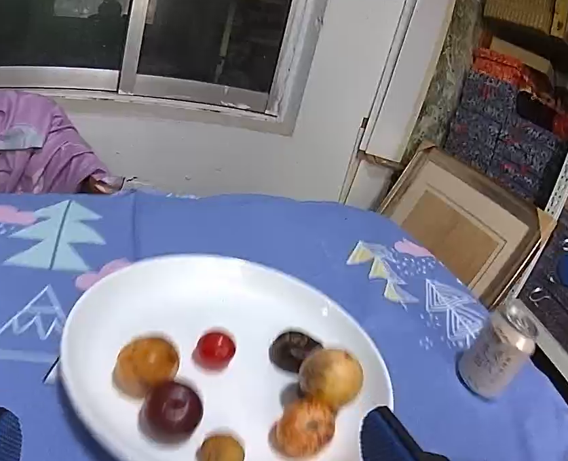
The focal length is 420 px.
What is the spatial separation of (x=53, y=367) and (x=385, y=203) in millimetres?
1534

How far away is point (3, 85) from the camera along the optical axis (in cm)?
110.2

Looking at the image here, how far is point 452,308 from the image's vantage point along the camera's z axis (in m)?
0.546

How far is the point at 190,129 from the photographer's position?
1338 millimetres

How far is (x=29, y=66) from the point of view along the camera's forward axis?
1.140 metres

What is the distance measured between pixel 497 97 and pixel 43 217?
159.6cm

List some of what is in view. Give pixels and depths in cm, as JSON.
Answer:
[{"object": "white plate", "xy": [251, 283], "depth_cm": 40.6}, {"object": "dark plum", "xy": [172, 410], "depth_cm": 22.5}, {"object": "drink can", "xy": [499, 355], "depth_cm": 38.2}]

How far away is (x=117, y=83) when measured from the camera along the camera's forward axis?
4.197 ft

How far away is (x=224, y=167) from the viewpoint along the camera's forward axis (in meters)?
1.452

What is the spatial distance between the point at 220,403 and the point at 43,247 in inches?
10.01

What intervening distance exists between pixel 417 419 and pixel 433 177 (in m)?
1.324

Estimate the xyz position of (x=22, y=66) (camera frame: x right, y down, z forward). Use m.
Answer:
(-0.826, -0.595, 1.125)

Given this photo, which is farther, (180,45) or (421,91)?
(421,91)

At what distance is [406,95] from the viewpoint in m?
1.554

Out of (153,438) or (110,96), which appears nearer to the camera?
(153,438)

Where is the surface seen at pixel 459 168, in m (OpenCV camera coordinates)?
(0.656, -0.244, 1.451)

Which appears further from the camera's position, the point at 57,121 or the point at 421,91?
the point at 421,91

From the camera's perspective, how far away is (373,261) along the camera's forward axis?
0.579m
